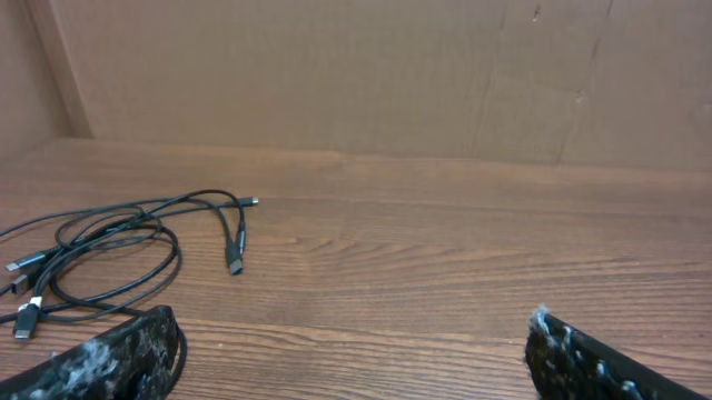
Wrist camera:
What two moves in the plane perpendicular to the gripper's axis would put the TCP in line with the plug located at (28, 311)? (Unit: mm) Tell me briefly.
Go 262 millimeters left and 133 millimeters down.
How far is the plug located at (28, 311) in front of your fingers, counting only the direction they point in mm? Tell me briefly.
146 millimeters along the approach axis.
